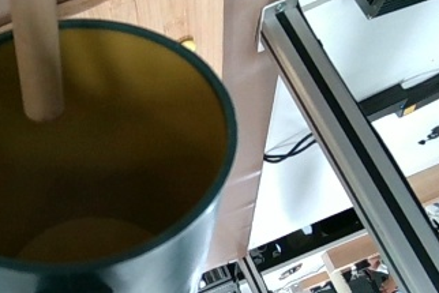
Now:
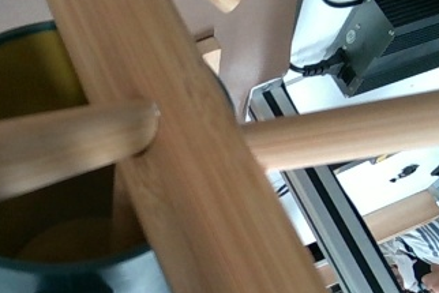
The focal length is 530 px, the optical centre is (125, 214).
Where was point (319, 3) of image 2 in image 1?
out of view
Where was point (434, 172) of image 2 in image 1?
out of view
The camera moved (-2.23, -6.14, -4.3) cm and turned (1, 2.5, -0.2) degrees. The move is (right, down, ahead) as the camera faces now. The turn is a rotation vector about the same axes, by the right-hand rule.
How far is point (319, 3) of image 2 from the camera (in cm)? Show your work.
In image 1: out of view, so can't triangulate
Depth ≈ 53.2 cm
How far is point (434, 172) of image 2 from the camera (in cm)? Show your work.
In image 1: out of view, so can't triangulate
Depth ≈ 146.1 cm
